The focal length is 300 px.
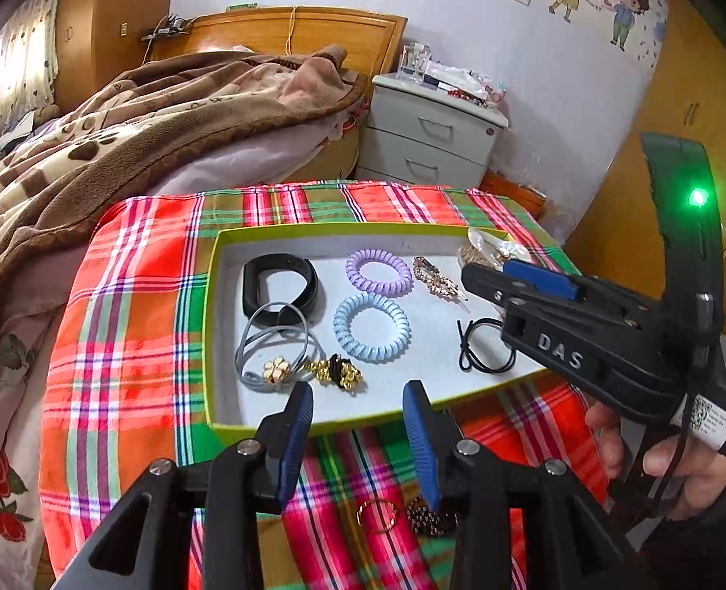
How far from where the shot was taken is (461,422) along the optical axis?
17.8cm

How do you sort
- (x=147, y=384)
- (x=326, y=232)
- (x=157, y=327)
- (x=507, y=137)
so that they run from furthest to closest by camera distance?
(x=507, y=137), (x=326, y=232), (x=157, y=327), (x=147, y=384)

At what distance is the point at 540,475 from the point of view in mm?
63

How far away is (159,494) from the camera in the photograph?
0.165ft

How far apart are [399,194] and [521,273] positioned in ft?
0.65

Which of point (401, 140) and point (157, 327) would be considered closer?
point (157, 327)

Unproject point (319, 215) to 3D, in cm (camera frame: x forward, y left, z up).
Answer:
(28.6, 4.2, 7.8)

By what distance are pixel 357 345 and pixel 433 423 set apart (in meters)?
0.10

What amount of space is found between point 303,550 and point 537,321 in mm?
154

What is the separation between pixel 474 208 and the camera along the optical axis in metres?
0.37

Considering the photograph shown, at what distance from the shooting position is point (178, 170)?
1.193 ft

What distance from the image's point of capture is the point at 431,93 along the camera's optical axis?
2.283 ft

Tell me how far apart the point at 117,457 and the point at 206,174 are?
0.41 metres

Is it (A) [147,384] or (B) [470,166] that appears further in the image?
(B) [470,166]

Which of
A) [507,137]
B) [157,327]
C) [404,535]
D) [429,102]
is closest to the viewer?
[404,535]

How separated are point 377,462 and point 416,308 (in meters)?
0.12

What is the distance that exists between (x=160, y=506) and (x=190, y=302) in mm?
173

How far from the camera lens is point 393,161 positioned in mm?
866

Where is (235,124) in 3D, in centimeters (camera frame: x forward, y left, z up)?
(44.2, 22.4, 30.6)

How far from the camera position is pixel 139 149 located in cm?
32.1

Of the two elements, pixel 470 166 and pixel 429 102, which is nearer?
pixel 429 102

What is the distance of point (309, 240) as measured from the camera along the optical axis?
0.24m

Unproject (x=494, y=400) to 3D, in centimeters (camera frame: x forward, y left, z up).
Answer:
(19.4, -9.5, -7.5)
